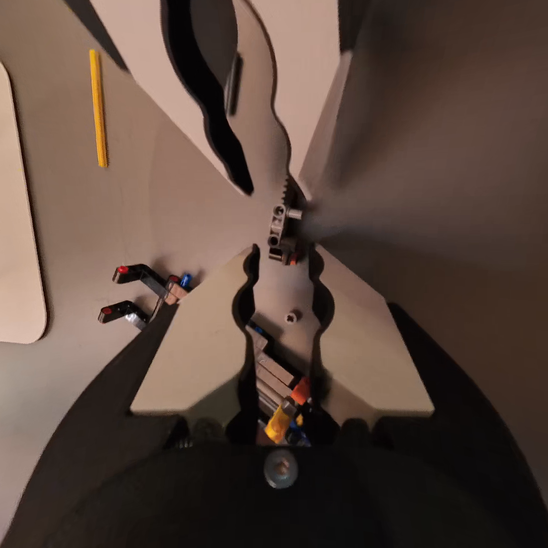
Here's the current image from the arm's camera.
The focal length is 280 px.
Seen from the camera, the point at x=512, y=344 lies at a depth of 5.1 in.
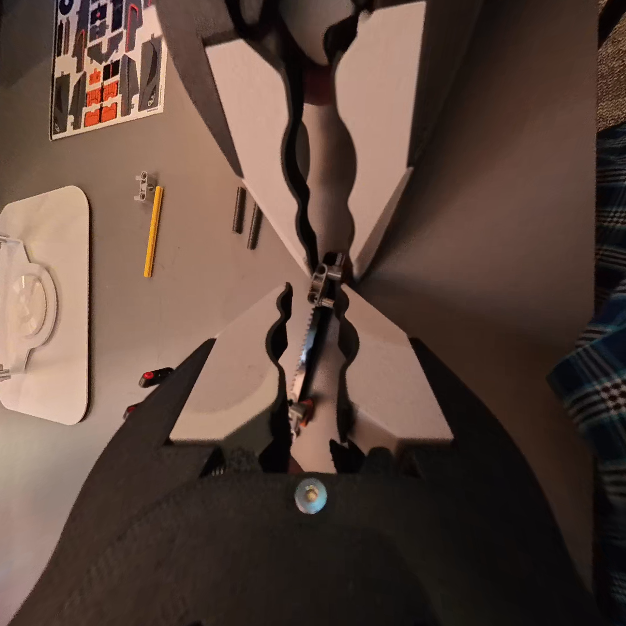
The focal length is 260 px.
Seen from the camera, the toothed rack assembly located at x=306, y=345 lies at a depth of 6.2 in.
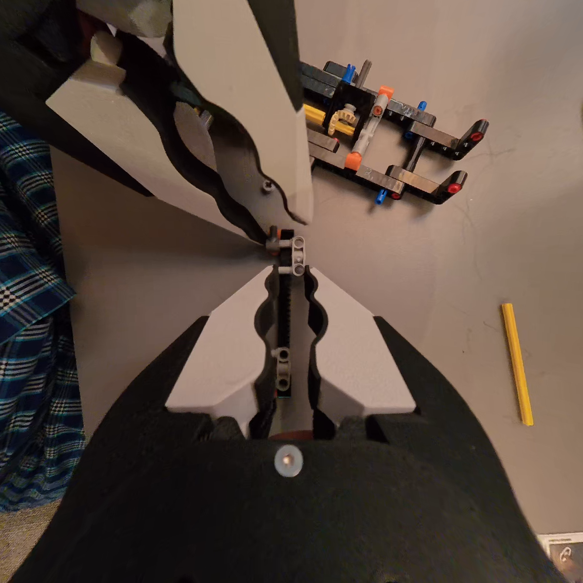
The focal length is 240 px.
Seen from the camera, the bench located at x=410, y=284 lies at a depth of 6.1 in.
